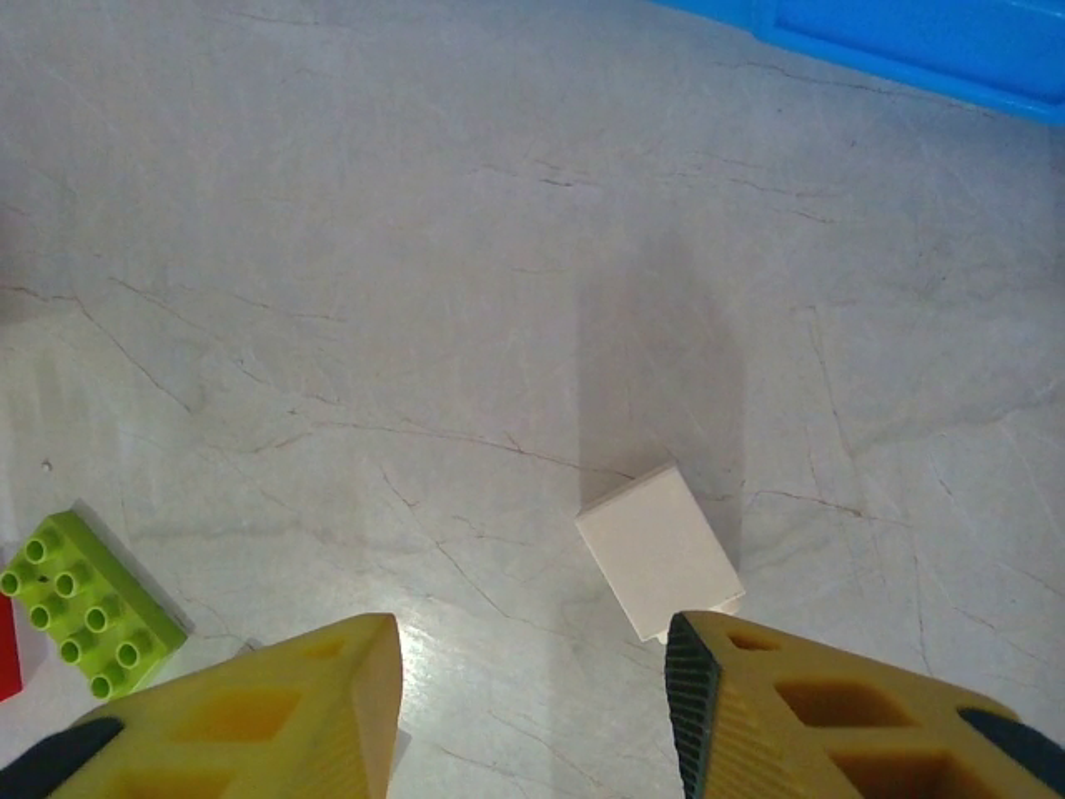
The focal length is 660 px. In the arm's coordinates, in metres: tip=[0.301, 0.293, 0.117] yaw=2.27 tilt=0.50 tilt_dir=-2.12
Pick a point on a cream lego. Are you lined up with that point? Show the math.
Cream lego: pixel (659, 570)
Going straight down, the gripper lands at: (589, 533)
Gap right in the image ≈ 0.019 m
Gap up in the image ≈ -0.010 m
Image right, in the arm's axes = (cos(yaw), sin(yaw)) = (cos(2.27), sin(2.27)) = (-0.644, 0.765)
Image up, in the arm's axes = (-sin(yaw), cos(yaw)) = (-0.765, -0.644)
Move = gap right × image right + gap up × image up = 0.019 × (-0.644, 0.765) + (-0.010) × (-0.765, -0.644) = (-0.005, 0.021) m
New position = tip + move = (0.301, 0.293) + (-0.005, 0.021) = (0.296, 0.314) m
Length of the move = √((-0.005)² + 0.021²) = 0.022 m
Lined up (within 0.02 m)? 0.022 ≥ 0.02, so no
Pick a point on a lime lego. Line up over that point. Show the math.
Lime lego: pixel (92, 605)
Going straight down, the gripper lands at: (589, 533)
Gap right in the image ≈ -0.169 m
Gap up in the image ≈ -0.030 m
Image right, in the arm's axes = (cos(yaw), sin(yaw)) = (cos(2.27), sin(2.27)) = (-0.644, 0.765)
Image up, in the arm's axes = (-sin(yaw), cos(yaw)) = (-0.765, -0.644)
Move = gap right × image right + gap up × image up = -0.169 × (-0.644, 0.765) + (-0.030) × (-0.765, -0.644) = (0.132, -0.110) m
New position = tip + move = (0.301, 0.293) + (0.132, -0.110) = (0.433, 0.183) m
Length of the move = √(0.132² + (-0.110)²) = 0.172 m
Lined up already (within 0.02 m)? 0.172 ≥ 0.02, so no
